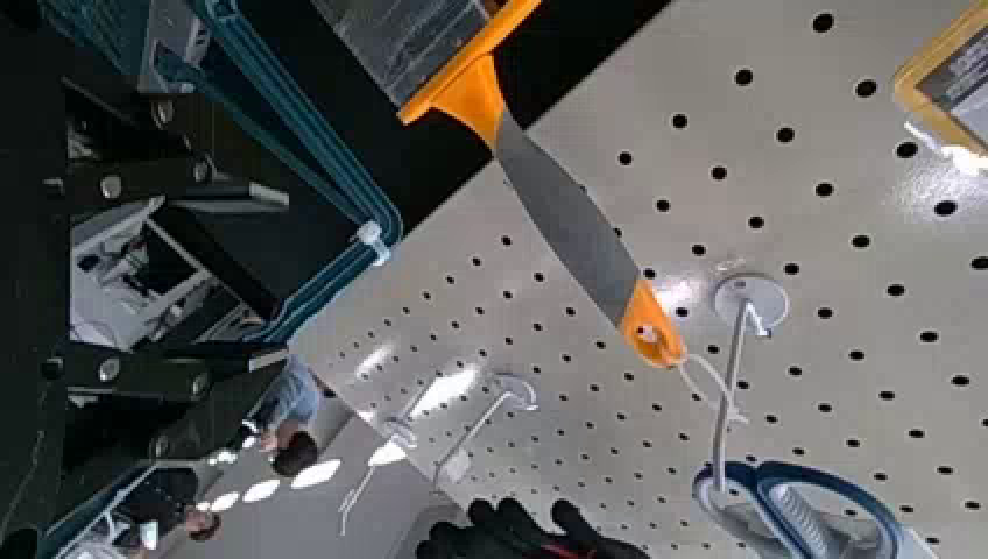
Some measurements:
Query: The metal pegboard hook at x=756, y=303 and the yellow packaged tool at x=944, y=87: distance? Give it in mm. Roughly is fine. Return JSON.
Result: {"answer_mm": 161}
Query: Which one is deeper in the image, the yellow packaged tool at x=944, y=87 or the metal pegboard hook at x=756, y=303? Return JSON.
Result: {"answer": "metal pegboard hook"}
